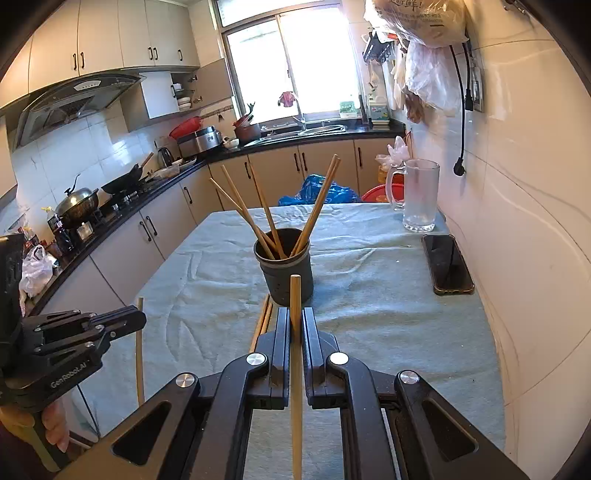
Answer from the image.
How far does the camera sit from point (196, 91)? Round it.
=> 165 cm
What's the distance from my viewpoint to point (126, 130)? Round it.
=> 125 cm
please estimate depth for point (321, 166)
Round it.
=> 142 cm
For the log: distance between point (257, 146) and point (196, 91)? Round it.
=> 111 cm
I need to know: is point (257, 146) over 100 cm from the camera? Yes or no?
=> yes
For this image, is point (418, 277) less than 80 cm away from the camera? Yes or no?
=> yes
